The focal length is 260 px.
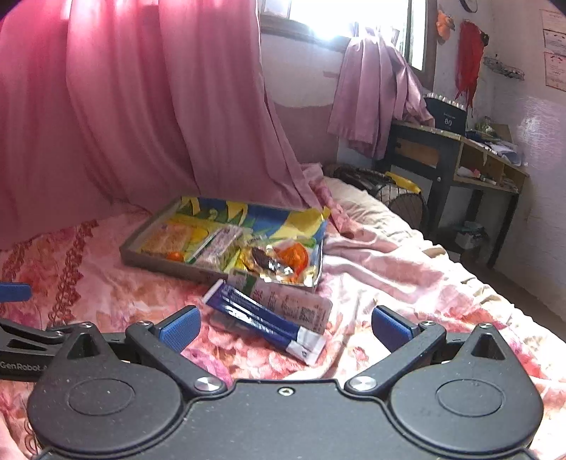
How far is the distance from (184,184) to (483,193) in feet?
6.175

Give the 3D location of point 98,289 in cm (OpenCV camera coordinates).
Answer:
(-30.4, 7.4, 34.6)

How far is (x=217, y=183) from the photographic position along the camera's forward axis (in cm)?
74.7

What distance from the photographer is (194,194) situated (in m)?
0.732

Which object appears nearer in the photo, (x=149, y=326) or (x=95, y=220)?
(x=149, y=326)

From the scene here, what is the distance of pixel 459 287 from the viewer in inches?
14.60

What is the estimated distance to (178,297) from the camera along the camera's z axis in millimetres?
374

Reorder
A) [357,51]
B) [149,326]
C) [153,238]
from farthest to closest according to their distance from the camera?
[357,51]
[153,238]
[149,326]

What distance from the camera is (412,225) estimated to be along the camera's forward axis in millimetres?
734

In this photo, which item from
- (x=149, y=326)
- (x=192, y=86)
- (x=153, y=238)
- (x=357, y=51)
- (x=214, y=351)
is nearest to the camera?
(x=149, y=326)

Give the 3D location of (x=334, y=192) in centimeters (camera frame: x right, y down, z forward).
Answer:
(12.7, -13.7, 68.6)

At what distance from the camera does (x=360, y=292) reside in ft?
1.376

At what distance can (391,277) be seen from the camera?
45.2 cm

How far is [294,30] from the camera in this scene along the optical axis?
0.661 m

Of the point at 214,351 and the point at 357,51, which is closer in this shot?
the point at 214,351

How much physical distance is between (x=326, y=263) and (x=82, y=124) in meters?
0.676

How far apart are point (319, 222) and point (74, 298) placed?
0.494 meters

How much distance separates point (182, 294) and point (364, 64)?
91.0 cm

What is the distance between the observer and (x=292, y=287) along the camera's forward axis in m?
0.372

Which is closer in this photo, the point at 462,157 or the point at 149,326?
the point at 149,326

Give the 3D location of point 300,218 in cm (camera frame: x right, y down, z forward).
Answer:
(3.2, -5.7, 58.2)

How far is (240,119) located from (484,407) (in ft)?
2.543

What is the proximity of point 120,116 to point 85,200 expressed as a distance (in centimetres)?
23.7
